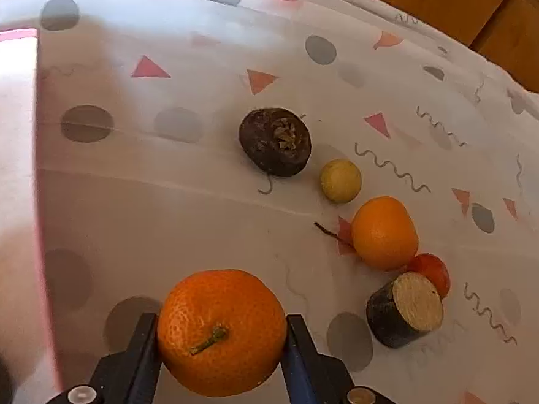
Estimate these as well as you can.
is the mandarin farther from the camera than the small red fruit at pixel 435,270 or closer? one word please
closer
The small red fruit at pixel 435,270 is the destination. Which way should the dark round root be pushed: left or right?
right
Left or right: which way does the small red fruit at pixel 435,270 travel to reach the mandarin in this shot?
left
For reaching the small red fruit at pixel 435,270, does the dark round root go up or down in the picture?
down
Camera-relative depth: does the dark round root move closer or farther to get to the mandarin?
closer
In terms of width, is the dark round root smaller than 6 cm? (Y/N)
Y
